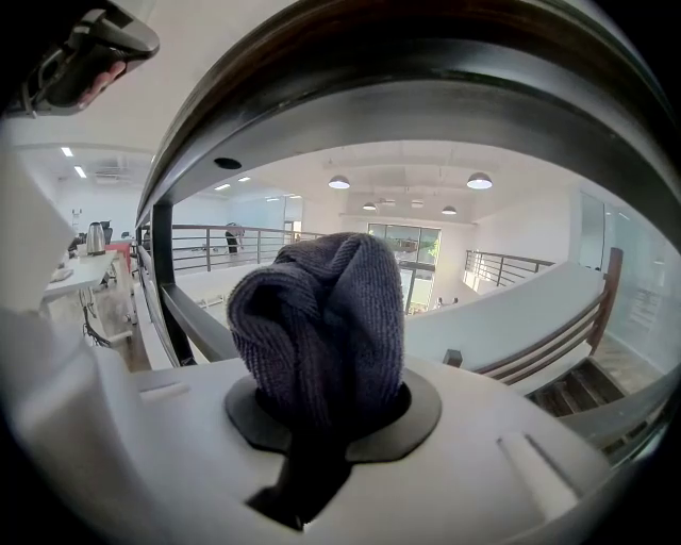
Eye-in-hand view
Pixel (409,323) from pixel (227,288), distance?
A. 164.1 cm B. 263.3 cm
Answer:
B.
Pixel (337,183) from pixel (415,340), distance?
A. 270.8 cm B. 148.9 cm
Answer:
A.
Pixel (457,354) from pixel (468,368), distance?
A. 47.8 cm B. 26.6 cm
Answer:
B.
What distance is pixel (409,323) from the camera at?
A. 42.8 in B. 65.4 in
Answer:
A.
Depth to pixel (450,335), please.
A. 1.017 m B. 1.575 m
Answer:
A.
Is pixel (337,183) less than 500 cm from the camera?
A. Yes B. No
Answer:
A.
